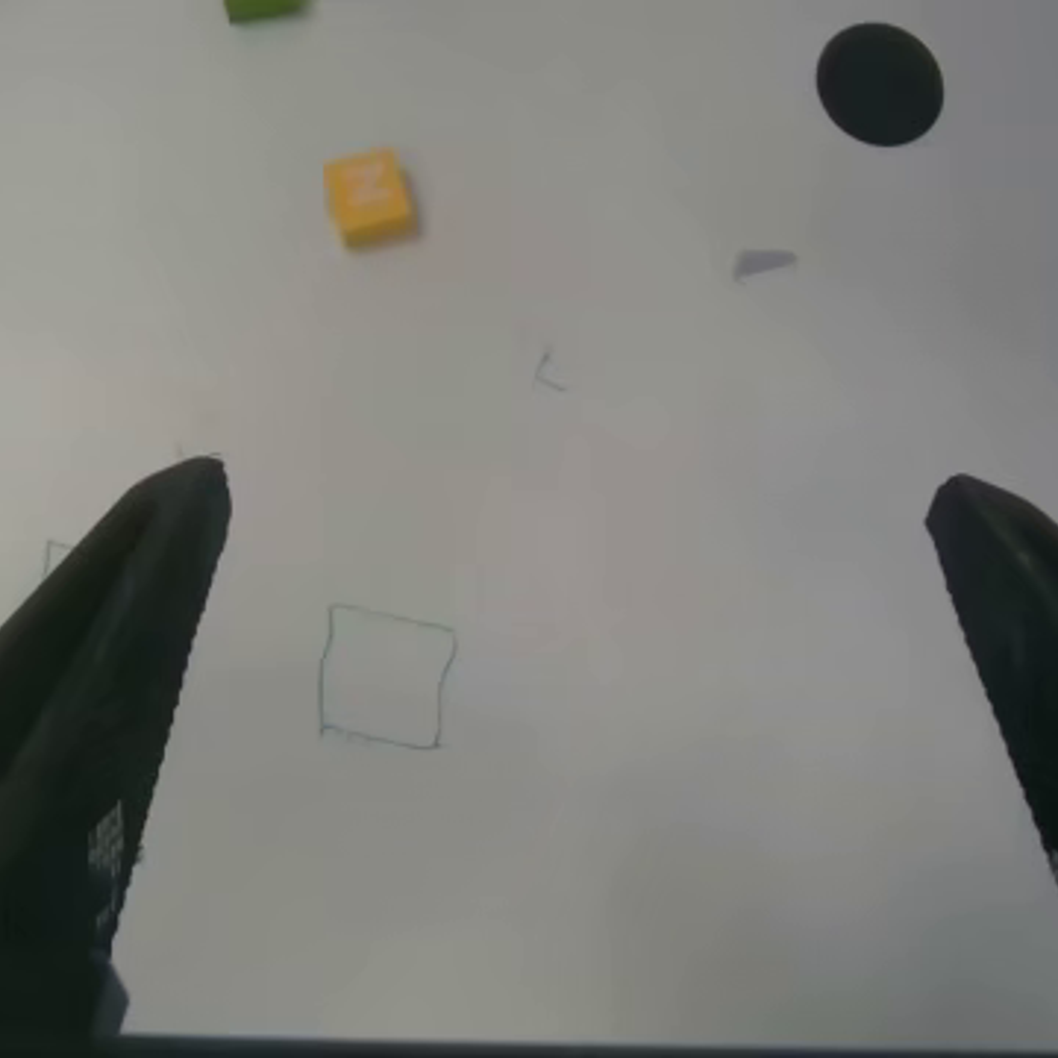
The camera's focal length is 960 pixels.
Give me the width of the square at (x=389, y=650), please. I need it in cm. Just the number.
4.6
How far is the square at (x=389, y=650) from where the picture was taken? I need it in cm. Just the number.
37.1
